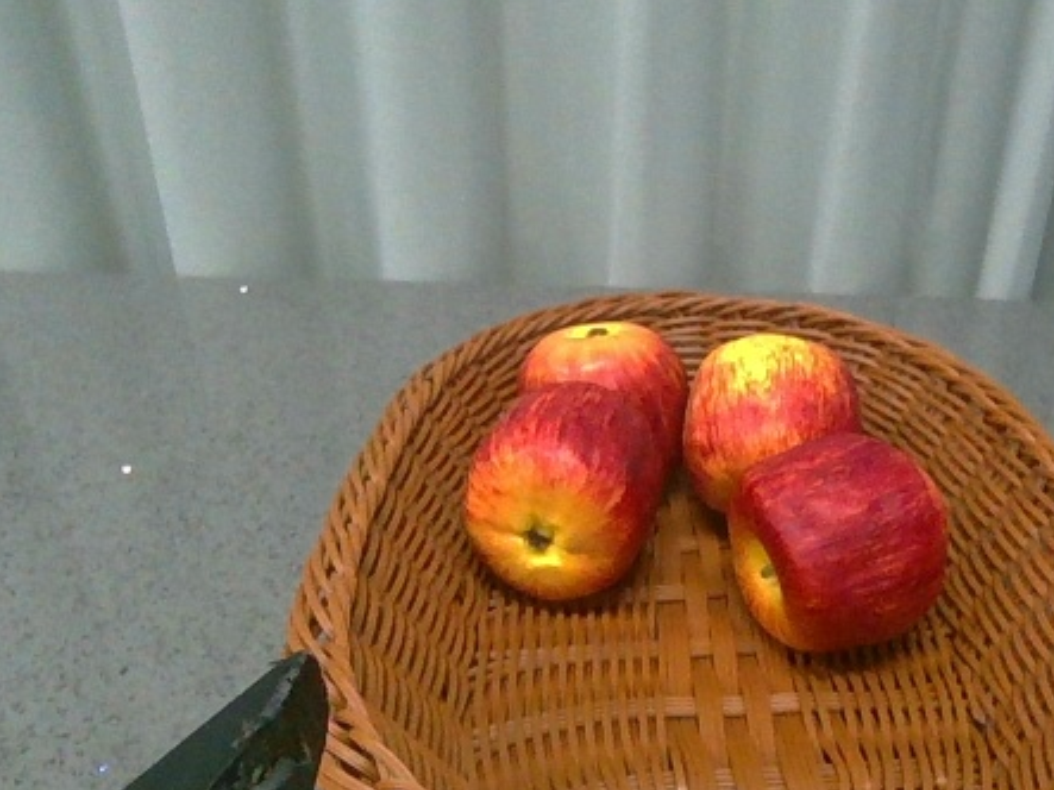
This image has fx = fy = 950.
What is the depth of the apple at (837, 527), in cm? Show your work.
Real span ≈ 6.8 cm
Opposite edges: (837, 434), (837, 648)
Apparent span = 648 - 434 = 214 px
Depth = focal length × real span / apparent span = 950 × 6.8 / 214 = 30.2 cm
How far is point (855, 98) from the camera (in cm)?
60.8
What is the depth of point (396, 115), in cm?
62.0
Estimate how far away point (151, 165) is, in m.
0.648
